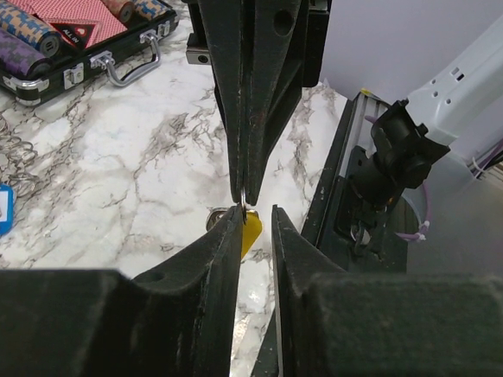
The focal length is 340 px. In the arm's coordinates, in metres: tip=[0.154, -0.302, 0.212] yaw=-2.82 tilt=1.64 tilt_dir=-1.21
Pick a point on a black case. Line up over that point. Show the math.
Black case: pixel (72, 70)
Spot straight below the gripper: (170, 348)
Offset right in the image ≈ -0.172 m
Offset up in the image ≈ 0.250 m
Image right, in the arm's axes = (cos(yaw), sin(yaw)) = (cos(-2.82), sin(-2.82)) = (-0.949, -0.316)
Image up, in the arm's axes = (-sin(yaw), cos(yaw)) = (0.316, -0.949)
Move = offset right × image right + offset up × image up = -0.172 × (-0.949, -0.316) + 0.250 × (0.316, -0.949) = (0.242, -0.183) m
Target = tip + move = (0.154, -0.302) + (0.242, -0.183) = (0.396, -0.485) m
Distance to move = √(0.242² + (-0.183)²) = 0.303 m
Lined up to begin with (within 0.02 m)? 0.303 ≥ 0.02, so no
